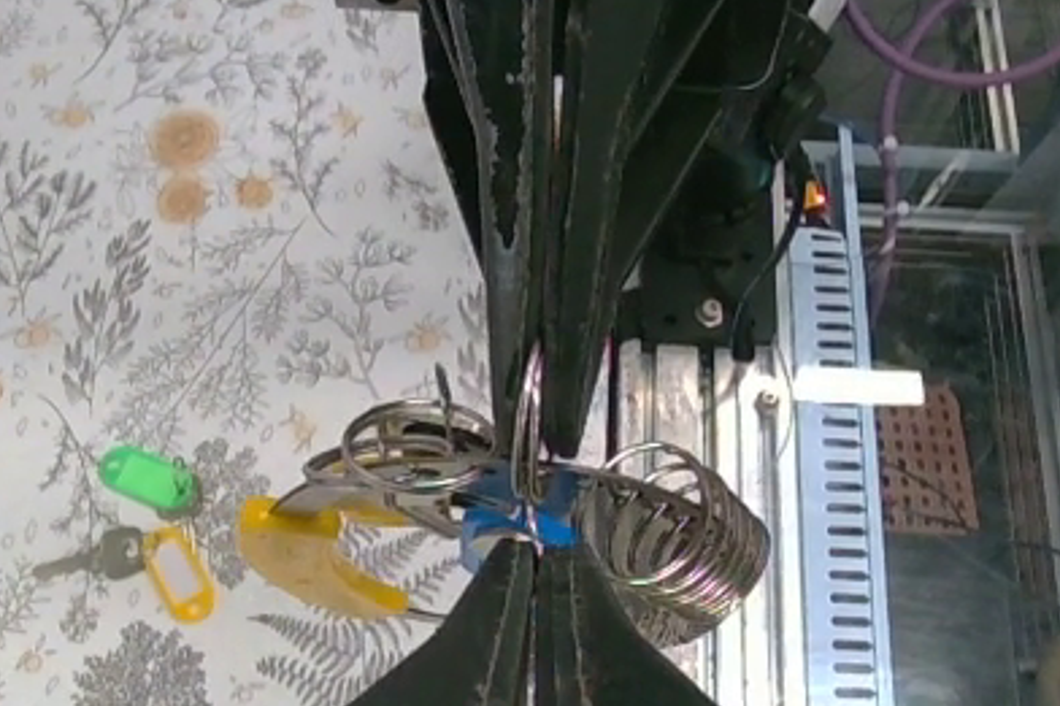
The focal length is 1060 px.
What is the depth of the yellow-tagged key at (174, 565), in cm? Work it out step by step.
Actual size ~ 4.8 cm
Edge pixels: (157, 530), (200, 617)
Apparent size = sqrt((200 - 157)**2 + (617 - 530)**2) = 97 px
Depth = focal length * actual size / apparent size = 1060 * 4.8 / 97 = 52.5 cm
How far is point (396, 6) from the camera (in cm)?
18.4
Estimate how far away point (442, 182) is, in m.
0.58
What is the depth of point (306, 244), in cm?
56.4
